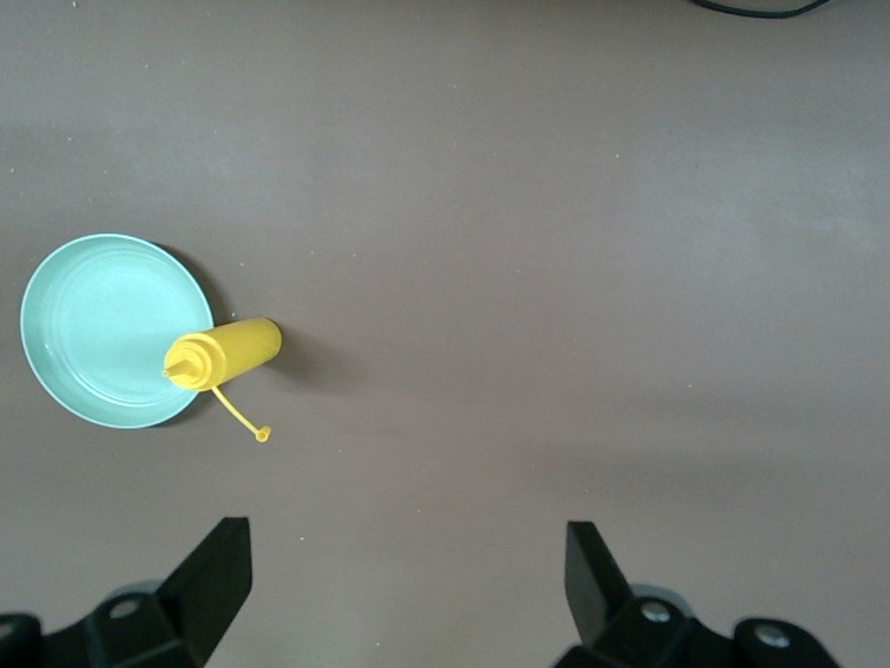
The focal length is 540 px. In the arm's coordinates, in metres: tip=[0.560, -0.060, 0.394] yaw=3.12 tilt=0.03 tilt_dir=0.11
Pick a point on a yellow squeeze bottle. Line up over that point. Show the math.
Yellow squeeze bottle: at (202, 361)
Going straight down, the gripper lands at: (447, 348)
Offset right in the picture ≈ -0.178 m
Offset up in the picture ≈ 0.014 m (measured in the arm's xy plane; from this camera angle, the point appears below the landing spot)
Picture right, in the arm's axes = (cos(yaw), sin(yaw)) = (cos(3.12), sin(3.12)) = (-1.000, 0.022)
Picture up, in the arm's axes = (-sin(yaw), cos(yaw)) = (-0.022, -1.000)
Move = offset right * picture right + offset up * picture up = -0.178 * (-1.000, 0.022) + 0.014 * (-0.022, -1.000) = (0.178, -0.018) m
Target = tip + move = (0.560, -0.060) + (0.178, -0.018) = (0.738, -0.078) m
Length of the move = sqrt(0.178^2 + (-0.018)^2) = 0.179 m
Lined up before the move (within 0.02 m)? 0.179 >= 0.02, so no
